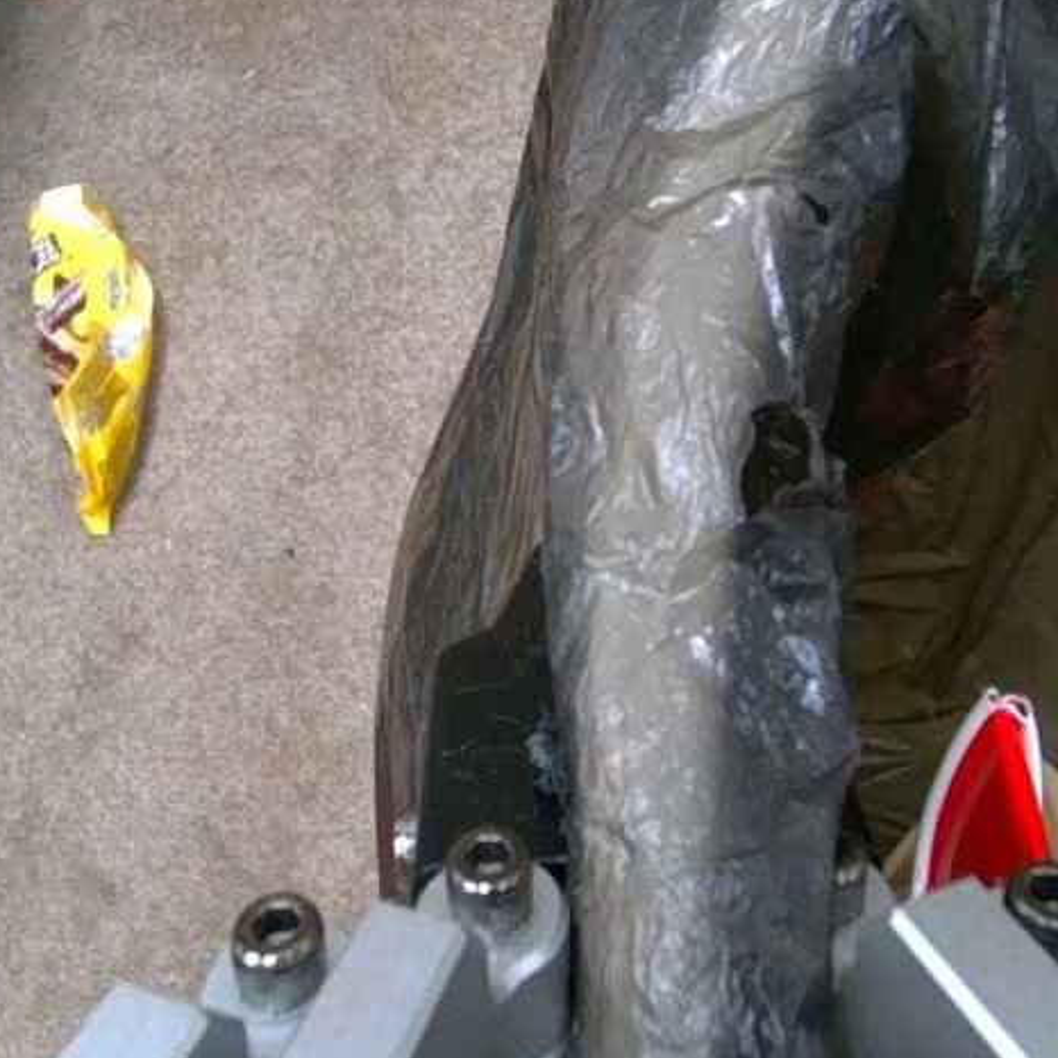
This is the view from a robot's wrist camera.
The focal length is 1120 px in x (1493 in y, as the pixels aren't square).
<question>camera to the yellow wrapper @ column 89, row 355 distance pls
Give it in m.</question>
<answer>0.636 metres.</answer>
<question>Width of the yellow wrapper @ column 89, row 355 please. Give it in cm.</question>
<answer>6.7 centimetres.</answer>
